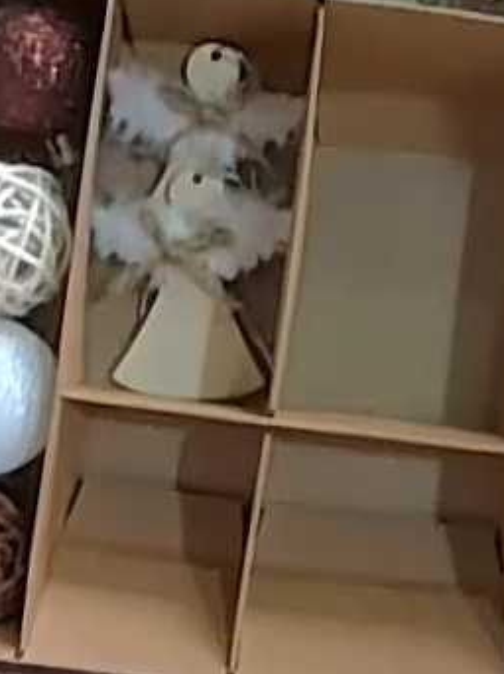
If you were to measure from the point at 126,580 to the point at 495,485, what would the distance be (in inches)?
4.01

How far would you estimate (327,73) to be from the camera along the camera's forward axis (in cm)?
29.5

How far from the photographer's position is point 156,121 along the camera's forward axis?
30.9 centimetres

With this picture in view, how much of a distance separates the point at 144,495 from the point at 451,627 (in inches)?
3.50

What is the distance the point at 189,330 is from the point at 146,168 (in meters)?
0.046

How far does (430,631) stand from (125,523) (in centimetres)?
8.6

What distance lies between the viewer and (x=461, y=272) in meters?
0.316

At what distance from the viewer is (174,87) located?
0.308 meters

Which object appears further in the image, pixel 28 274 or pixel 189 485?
pixel 189 485

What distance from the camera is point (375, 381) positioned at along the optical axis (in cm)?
31.8

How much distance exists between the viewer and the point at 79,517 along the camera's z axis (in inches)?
12.28

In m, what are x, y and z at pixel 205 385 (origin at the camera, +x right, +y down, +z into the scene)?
(-0.012, 0.013, 0.314)

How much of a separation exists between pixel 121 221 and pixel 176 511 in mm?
79

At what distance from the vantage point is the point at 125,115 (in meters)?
0.309

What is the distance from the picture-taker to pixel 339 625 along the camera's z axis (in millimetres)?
301

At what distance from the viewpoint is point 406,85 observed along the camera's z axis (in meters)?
0.299

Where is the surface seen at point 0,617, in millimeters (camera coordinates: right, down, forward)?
(-61, 69, 291)

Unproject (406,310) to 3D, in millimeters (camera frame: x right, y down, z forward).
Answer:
(43, -7, 317)

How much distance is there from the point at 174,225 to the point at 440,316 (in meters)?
0.077
